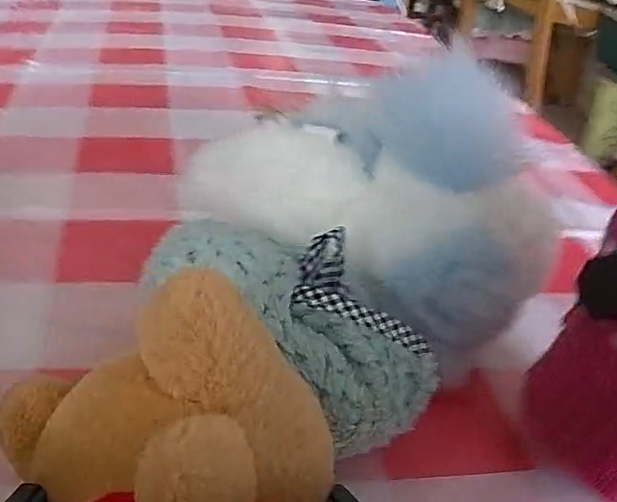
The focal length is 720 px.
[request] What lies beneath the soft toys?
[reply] A red-and-white checked covering lies beneath the soft toys.
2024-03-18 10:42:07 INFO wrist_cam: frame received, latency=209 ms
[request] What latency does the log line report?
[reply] The log line reports a latency of 209 ms.
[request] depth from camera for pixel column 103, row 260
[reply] 0.287 m
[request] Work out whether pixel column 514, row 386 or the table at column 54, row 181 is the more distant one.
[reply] The table at column 54, row 181
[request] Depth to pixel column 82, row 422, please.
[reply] 0.119 m
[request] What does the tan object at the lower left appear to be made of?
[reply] It appears to be made of soft plush fabric.
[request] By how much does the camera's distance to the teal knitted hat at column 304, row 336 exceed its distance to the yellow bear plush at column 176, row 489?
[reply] 0.074 m
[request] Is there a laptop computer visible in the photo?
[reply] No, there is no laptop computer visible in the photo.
